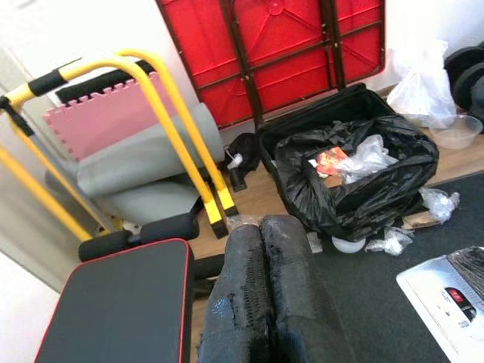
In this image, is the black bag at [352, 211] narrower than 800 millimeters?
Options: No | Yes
Yes
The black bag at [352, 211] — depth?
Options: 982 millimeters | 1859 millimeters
982 millimeters
